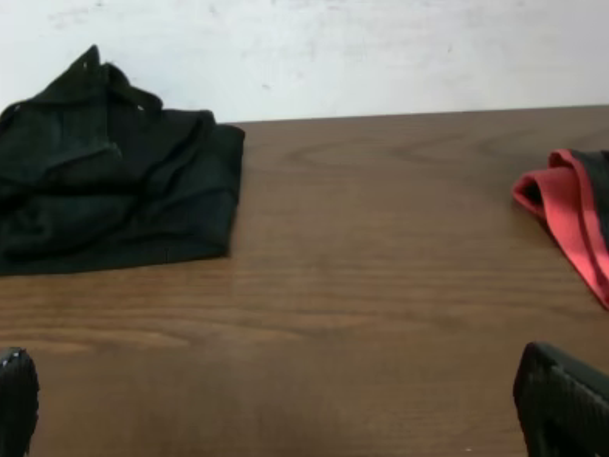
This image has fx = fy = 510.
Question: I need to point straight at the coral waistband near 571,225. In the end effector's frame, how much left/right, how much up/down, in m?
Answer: 0.239 metres to the right and 0.124 metres down

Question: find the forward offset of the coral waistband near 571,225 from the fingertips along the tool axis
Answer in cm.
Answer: 27.1 centimetres

